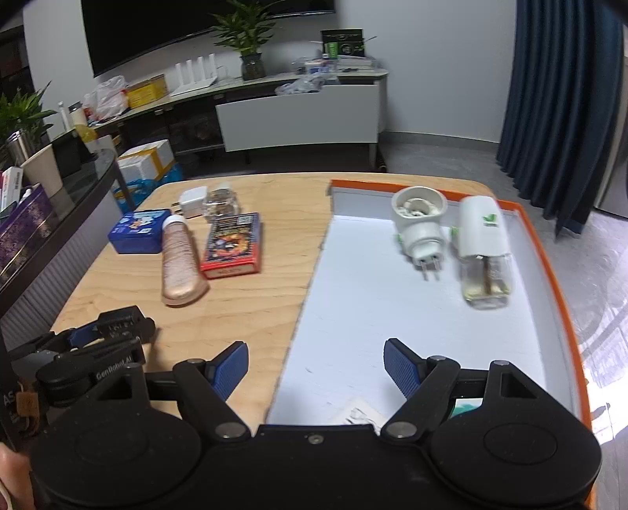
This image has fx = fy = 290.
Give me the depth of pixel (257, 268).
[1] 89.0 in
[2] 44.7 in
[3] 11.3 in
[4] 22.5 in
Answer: 3
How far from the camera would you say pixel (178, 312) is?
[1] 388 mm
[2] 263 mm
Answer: 2
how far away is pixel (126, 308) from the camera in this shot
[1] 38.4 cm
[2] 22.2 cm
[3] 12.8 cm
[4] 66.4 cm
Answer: 2
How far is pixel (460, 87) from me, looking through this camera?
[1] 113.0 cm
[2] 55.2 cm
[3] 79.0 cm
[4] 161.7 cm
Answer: 1
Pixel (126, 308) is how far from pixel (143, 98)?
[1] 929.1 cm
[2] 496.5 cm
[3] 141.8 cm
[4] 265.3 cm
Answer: 3
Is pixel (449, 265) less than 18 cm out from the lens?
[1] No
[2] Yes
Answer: 1
